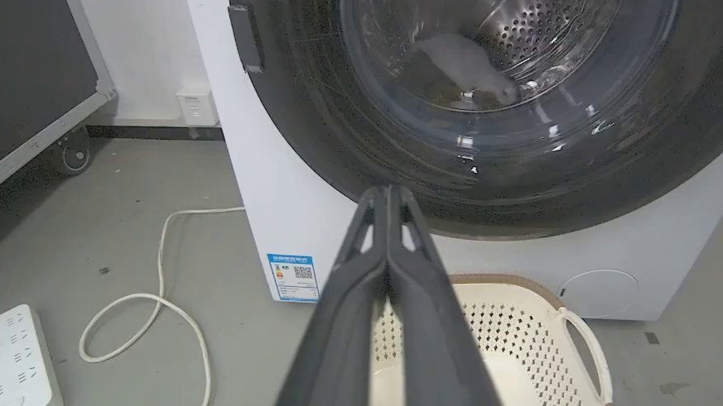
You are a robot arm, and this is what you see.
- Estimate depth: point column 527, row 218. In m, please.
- 0.444 meters
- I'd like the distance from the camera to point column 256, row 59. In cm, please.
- 38.3 centimeters
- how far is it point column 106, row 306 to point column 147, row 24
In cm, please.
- 68.0 centimeters
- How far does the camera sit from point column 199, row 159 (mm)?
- 1121 millimeters
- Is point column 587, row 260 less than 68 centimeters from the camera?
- Yep
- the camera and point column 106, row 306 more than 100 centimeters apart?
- Nope
